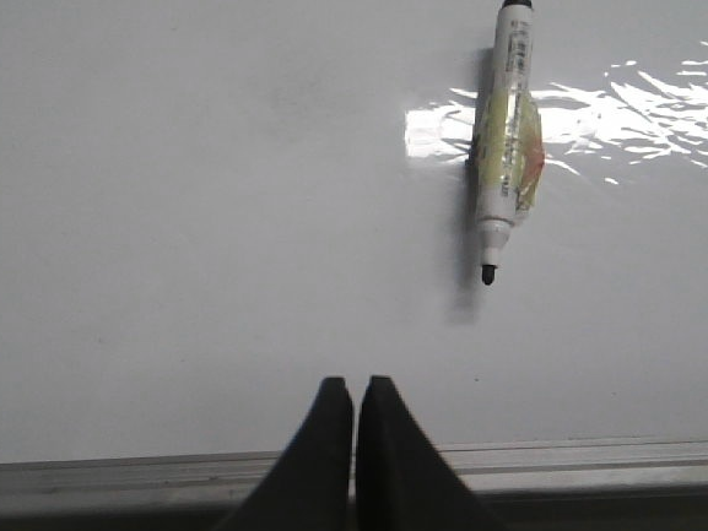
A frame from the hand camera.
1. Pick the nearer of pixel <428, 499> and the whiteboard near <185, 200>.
pixel <428, 499>
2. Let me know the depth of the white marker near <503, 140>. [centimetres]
24.2 cm
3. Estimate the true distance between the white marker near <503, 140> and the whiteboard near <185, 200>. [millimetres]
136 mm
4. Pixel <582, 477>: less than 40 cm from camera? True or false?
true
